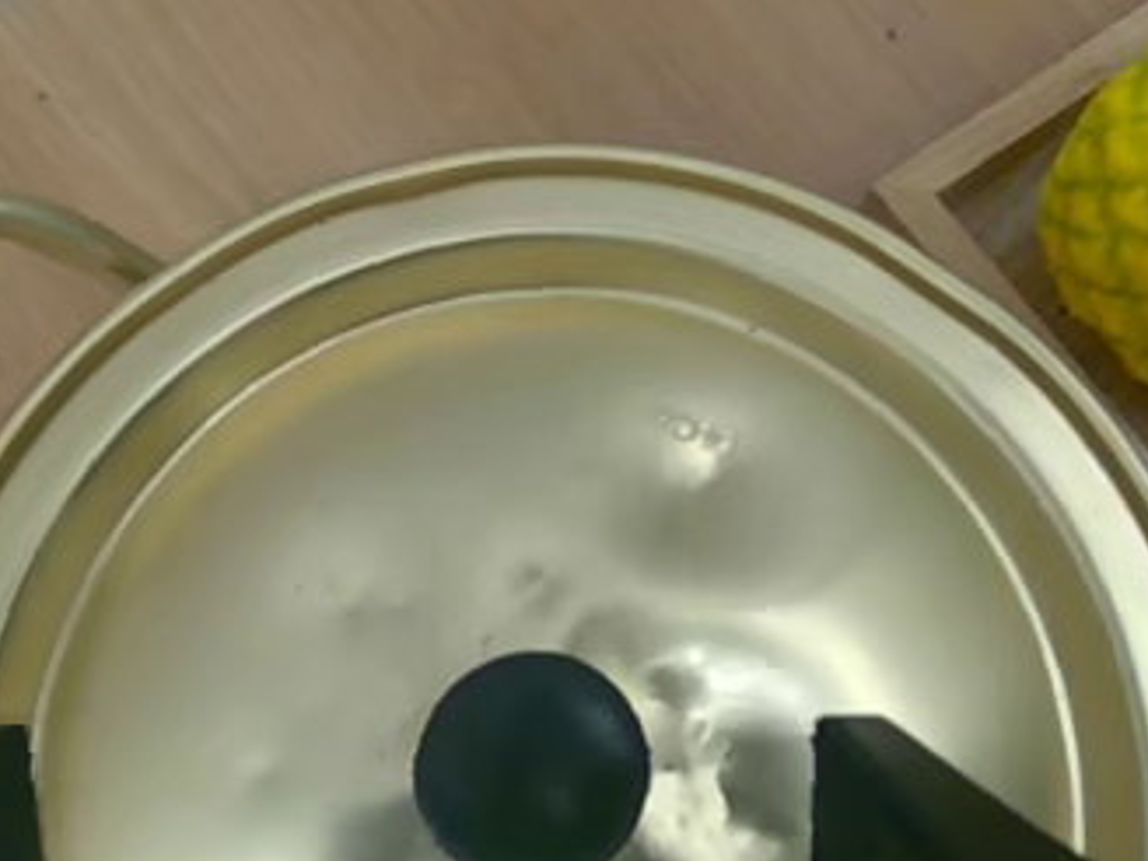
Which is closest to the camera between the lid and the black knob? black knob
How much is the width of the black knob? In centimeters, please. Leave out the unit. 2.4
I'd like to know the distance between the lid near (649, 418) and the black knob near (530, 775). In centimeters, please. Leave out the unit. 5.9
